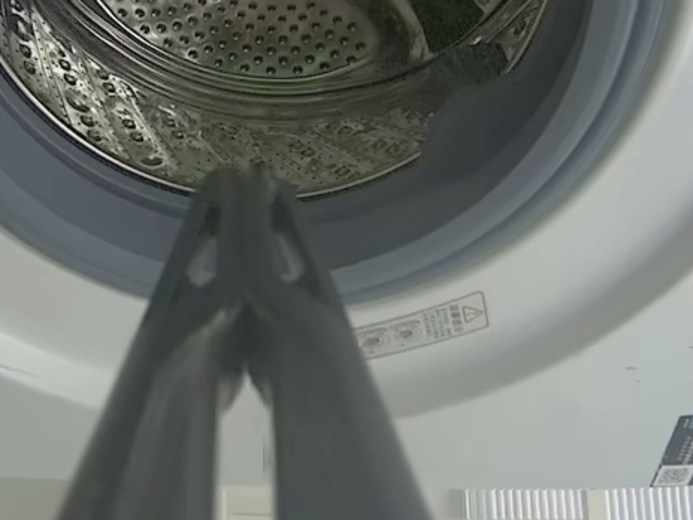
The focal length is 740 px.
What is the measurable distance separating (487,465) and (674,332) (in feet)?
0.446

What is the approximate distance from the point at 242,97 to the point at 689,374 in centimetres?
49.4

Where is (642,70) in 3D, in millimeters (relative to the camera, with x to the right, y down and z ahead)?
(125, -81, 320)

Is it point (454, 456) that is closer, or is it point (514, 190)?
point (514, 190)

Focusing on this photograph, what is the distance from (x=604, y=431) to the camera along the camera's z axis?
17.67 inches

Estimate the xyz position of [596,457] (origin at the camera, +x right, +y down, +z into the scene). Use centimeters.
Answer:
(14.2, 11.2, 46.5)

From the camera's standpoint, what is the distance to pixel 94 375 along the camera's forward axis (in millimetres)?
435

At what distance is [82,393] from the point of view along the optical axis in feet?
1.409

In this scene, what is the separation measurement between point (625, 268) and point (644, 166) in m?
0.058

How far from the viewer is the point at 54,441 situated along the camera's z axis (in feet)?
1.481

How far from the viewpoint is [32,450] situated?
45.9 centimetres

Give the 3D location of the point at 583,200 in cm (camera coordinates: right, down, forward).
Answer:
(11.2, -2.9, 36.6)

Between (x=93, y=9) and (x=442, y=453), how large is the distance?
1.715 ft

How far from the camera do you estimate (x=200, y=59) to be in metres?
0.730

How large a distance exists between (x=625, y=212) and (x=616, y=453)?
0.539 feet

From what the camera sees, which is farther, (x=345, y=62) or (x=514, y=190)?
(x=345, y=62)

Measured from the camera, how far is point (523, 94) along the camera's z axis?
357 mm

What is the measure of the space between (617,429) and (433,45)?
405 mm

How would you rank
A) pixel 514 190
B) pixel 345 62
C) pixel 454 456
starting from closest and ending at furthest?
pixel 514 190
pixel 454 456
pixel 345 62

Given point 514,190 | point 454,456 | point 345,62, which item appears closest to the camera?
point 514,190

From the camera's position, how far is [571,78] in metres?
0.322

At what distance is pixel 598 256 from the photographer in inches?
15.19
